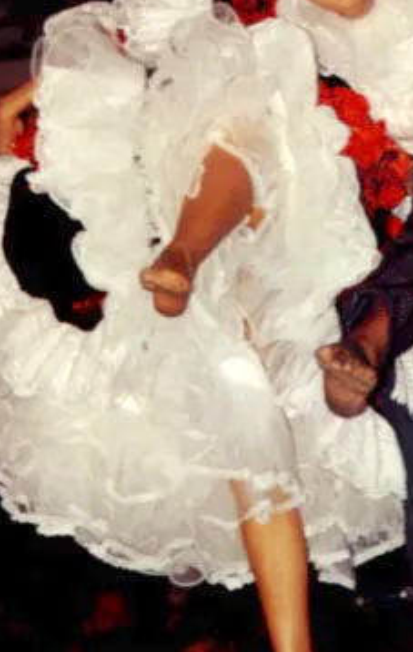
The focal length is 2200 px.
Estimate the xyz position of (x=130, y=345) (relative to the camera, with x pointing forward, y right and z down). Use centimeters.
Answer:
(438, -15, 4)

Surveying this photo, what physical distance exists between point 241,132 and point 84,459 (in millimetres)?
800

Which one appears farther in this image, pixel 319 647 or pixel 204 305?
pixel 319 647

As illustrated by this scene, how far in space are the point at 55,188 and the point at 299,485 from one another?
2.49 ft

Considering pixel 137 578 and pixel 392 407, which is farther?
pixel 137 578

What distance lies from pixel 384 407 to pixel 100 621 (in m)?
2.75

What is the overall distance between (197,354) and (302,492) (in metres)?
0.38

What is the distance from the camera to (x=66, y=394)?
14.8ft

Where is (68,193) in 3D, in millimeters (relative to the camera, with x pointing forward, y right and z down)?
(4346, -272, -260)

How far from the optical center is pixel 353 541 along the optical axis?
4.70 meters

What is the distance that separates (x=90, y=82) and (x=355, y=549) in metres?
1.18

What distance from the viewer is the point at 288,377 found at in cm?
434

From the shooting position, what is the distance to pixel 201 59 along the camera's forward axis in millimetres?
4167

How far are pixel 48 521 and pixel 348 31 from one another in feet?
3.86

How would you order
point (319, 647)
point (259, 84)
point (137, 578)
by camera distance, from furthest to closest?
point (137, 578) > point (319, 647) > point (259, 84)

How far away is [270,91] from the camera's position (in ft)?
13.9

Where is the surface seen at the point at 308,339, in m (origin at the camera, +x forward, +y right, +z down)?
(4.32, 0.20, 0.03)

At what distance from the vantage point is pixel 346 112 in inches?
173

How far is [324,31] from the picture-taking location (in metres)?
4.33

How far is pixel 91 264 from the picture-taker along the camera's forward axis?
4372 mm

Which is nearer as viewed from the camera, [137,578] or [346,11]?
[346,11]

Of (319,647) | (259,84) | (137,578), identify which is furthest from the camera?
(137,578)

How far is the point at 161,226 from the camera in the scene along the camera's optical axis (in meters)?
4.33
